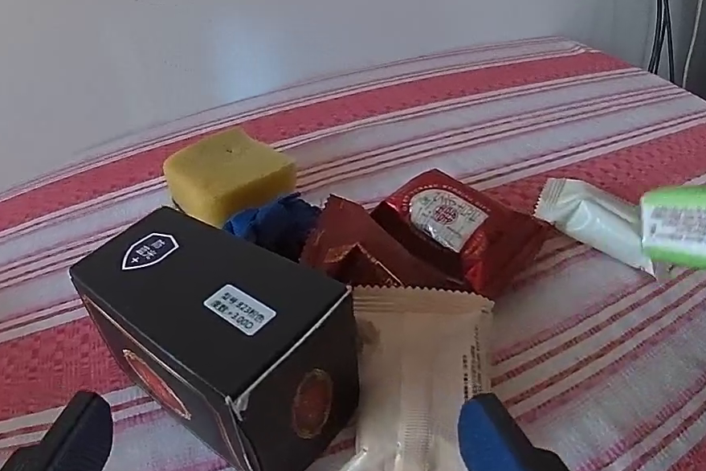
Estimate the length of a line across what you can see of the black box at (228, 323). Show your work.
Actual size ≈ 9.9 cm
Edge pixels: (123, 230), (343, 426)
Apparent size = √((343 − 123)² + (426 − 230)²) = 295 px
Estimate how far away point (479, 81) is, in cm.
36.2
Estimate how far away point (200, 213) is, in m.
0.237
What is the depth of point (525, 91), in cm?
34.0
